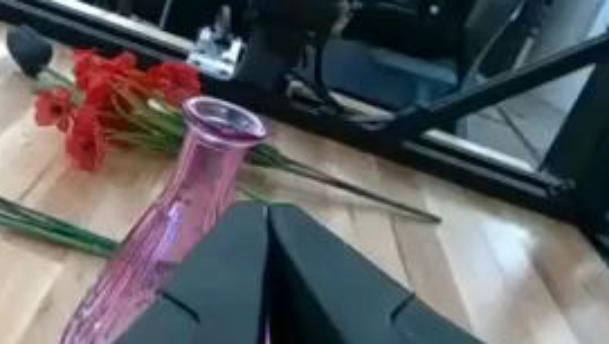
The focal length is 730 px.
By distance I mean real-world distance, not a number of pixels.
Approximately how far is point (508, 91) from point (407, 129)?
104 millimetres

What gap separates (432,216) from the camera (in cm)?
67.3

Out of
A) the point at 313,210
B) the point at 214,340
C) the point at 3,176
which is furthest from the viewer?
the point at 313,210

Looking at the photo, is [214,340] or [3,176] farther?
[3,176]

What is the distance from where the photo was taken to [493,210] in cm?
75.4

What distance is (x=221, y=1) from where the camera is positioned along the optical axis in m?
1.726

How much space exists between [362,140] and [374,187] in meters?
0.095

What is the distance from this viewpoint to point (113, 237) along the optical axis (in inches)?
17.51

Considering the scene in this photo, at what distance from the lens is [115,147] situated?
559mm

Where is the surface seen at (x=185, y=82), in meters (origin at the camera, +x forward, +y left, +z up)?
(0.567, 0.095, 0.071)

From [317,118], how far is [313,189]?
0.150 meters

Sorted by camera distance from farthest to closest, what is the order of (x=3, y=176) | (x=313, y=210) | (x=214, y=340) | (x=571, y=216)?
(x=571, y=216), (x=313, y=210), (x=3, y=176), (x=214, y=340)

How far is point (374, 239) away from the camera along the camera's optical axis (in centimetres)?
58.5

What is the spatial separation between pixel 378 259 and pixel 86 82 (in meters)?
0.259

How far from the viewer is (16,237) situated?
405mm

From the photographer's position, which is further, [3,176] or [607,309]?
[607,309]

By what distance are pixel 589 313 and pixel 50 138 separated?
441mm

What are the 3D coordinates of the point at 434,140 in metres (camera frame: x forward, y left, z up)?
(0.812, -0.138, 0.035)

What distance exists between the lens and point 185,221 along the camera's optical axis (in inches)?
10.30

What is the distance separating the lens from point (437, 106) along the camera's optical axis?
76.0 centimetres

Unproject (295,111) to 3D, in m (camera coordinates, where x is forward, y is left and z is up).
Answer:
(0.756, 0.011, 0.063)

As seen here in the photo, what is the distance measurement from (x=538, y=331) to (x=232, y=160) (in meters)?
0.365
